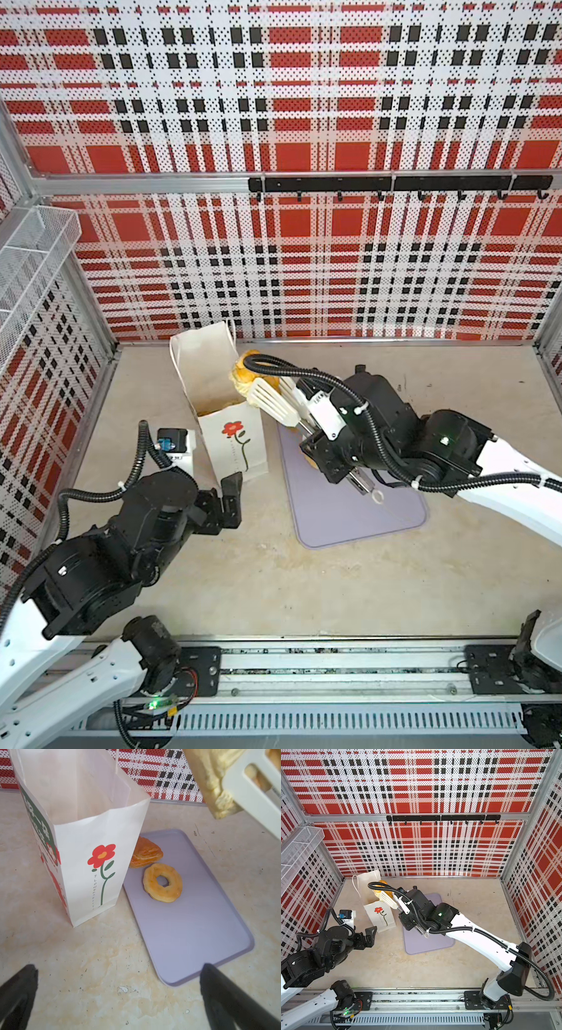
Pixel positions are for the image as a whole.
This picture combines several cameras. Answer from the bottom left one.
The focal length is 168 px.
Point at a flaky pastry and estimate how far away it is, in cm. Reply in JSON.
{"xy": [146, 852], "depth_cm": 45.1}
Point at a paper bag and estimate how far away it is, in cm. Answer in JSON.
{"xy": [90, 821], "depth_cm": 15.6}
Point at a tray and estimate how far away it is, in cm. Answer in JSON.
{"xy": [199, 932], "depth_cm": 39.8}
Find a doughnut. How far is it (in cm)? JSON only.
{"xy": [162, 882], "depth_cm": 45.2}
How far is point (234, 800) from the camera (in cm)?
10.3
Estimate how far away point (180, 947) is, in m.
0.373
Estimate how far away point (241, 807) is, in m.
0.106
